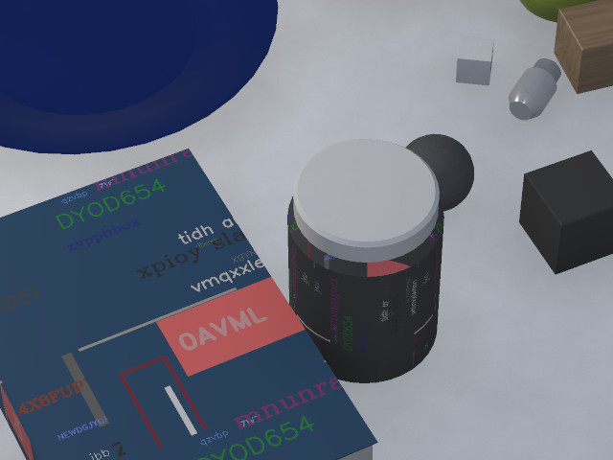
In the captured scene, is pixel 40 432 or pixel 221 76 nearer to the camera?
pixel 40 432

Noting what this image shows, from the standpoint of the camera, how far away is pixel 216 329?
105.3 centimetres

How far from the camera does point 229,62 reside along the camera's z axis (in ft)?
3.962

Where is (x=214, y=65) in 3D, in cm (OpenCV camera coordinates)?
(-5.4, -9.5, 121.2)

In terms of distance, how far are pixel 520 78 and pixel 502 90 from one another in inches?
0.78

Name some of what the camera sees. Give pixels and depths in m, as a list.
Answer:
- plug (534, 89): 1.183 m

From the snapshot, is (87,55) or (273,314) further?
(87,55)

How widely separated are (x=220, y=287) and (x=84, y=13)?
0.841ft

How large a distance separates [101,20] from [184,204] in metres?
0.187

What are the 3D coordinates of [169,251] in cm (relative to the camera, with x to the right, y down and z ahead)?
(-7.1, 1.1, 108.7)

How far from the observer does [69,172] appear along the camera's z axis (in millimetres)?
1173

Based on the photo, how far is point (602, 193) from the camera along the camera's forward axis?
1.104m

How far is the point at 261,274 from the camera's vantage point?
1076 mm

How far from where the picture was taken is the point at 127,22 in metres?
1.246

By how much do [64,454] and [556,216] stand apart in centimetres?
28.7

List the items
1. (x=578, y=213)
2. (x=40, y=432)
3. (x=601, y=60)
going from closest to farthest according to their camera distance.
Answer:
(x=40, y=432), (x=578, y=213), (x=601, y=60)

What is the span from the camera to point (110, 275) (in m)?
1.077

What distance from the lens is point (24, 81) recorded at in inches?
47.80
